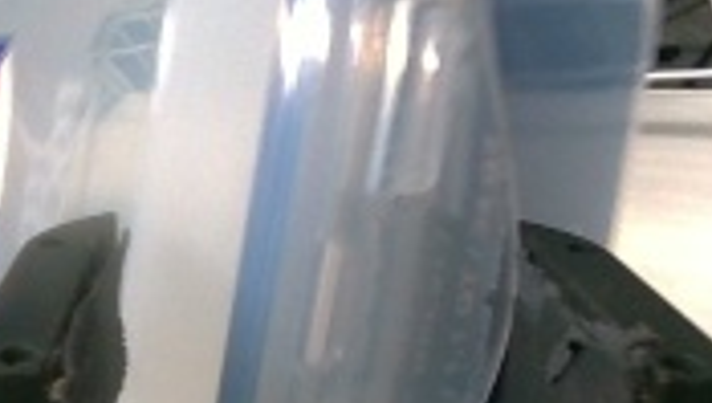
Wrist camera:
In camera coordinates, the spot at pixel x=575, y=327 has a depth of 9.0 centimeters.
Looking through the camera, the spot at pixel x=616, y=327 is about 8.4 centimeters away.
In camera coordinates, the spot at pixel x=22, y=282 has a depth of 8.5 centimeters.
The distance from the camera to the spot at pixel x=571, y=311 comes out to 9.1 centimeters.
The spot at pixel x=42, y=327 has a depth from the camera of 7.7 centimeters.
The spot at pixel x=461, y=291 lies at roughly 11.3 centimeters from the camera.
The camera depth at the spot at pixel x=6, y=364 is 7.3 centimeters.
